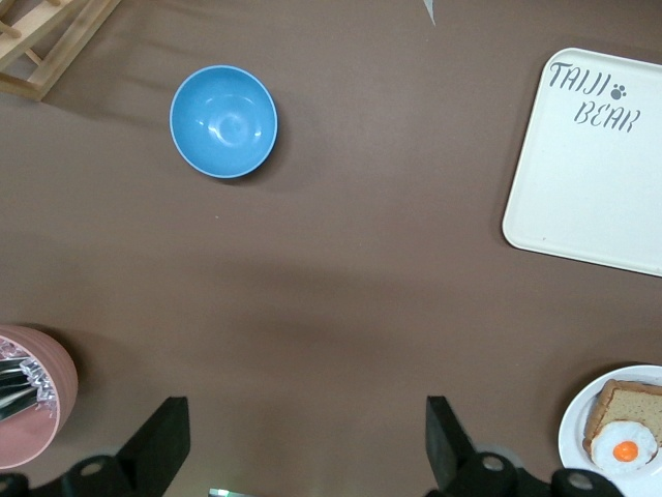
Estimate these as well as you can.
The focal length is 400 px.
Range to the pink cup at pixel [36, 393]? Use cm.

58.8 cm

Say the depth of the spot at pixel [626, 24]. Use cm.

51.1 cm

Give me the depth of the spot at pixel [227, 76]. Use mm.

499 mm

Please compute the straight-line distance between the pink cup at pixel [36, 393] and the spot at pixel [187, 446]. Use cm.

59.7 cm

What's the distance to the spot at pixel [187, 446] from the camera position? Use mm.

152 mm

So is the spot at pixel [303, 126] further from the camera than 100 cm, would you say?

no

